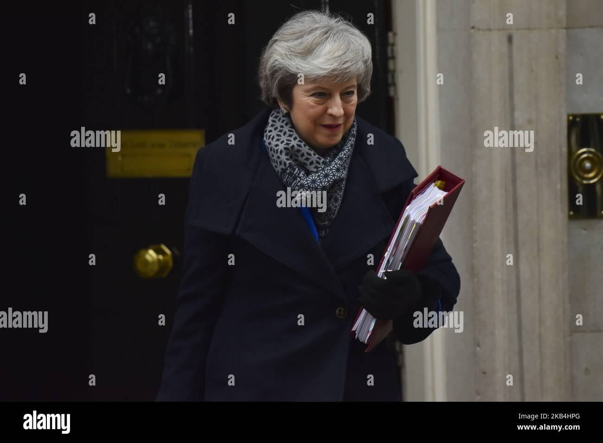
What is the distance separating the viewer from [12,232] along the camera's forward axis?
6.39 metres

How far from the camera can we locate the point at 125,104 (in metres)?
6.23

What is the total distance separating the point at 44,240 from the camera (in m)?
6.34

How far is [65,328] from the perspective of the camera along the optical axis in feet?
21.0

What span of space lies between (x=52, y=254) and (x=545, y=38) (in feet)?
7.54

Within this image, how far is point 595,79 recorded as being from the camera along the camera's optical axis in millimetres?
5805

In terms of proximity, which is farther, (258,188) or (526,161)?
(526,161)

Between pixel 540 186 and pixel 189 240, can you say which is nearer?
pixel 189 240

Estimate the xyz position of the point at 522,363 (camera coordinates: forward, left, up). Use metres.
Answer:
(5.84, -0.88, -0.57)

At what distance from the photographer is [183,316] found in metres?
4.14

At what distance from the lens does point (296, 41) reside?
12.8ft

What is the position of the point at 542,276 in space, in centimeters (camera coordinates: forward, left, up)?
(580, -95, -22)

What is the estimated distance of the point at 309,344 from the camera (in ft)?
13.3

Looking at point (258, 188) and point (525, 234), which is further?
point (525, 234)

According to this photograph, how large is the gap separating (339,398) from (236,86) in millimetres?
2477

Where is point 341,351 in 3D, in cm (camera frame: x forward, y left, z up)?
(405, -11, -36)

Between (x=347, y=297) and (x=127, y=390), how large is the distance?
2.40 metres

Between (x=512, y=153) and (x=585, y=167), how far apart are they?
330 millimetres

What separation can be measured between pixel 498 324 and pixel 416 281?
6.87 feet

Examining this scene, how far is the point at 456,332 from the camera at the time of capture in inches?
230

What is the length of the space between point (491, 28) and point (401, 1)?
45 centimetres
